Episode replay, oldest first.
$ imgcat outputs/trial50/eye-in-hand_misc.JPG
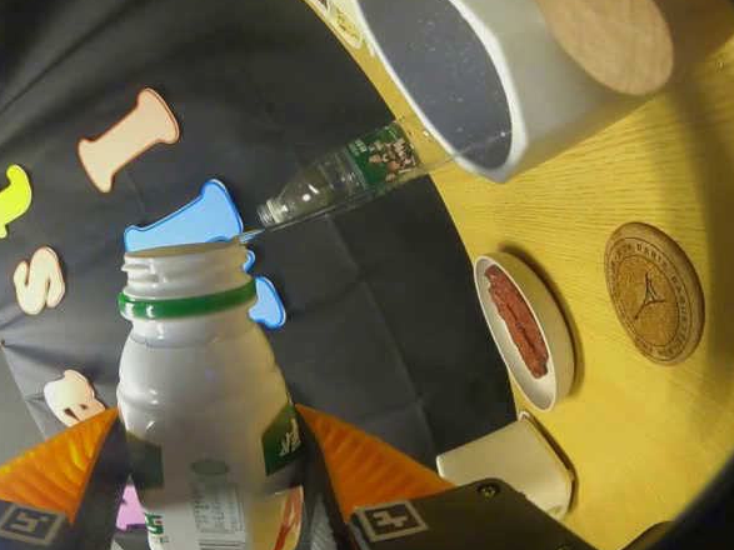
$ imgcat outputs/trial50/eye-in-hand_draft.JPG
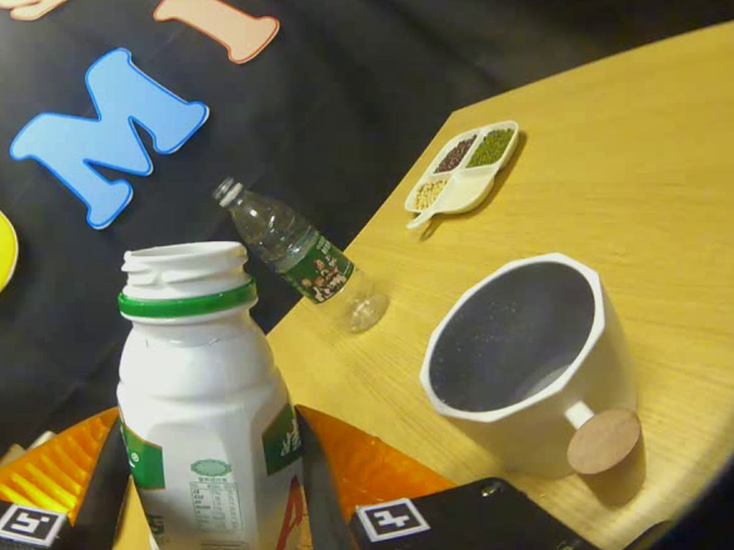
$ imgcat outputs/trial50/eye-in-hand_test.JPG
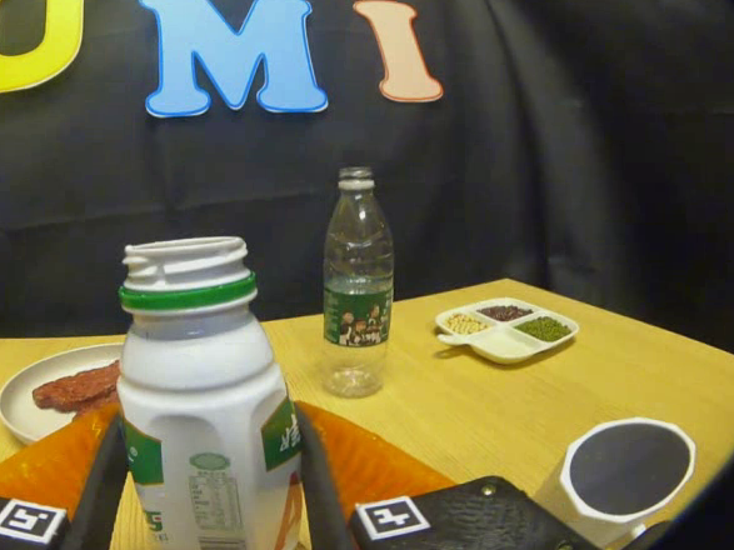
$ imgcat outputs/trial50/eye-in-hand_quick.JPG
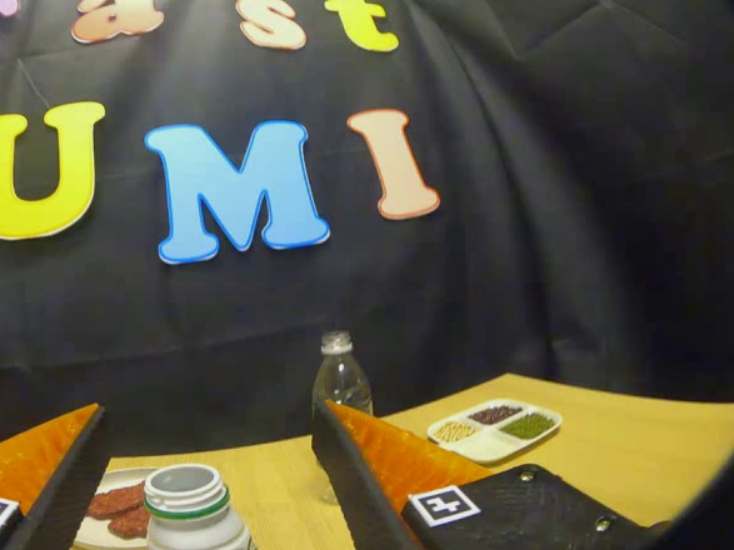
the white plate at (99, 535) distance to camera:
0.255 m
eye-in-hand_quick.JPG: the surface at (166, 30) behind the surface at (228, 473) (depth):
0.278 m
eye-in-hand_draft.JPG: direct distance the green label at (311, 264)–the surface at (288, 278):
0.029 m
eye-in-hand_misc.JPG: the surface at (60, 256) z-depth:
0.827 m
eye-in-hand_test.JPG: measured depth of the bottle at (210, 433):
0.093 m
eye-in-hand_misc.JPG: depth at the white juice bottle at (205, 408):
0.095 m
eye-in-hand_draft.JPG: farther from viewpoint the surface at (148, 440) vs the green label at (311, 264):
The green label at (311, 264)
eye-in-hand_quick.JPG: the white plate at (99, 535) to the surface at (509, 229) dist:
0.975 m
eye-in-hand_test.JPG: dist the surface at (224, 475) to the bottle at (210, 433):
0.017 m
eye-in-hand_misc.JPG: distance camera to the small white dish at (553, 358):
0.294 m
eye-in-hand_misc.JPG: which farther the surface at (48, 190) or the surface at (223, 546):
The surface at (48, 190)
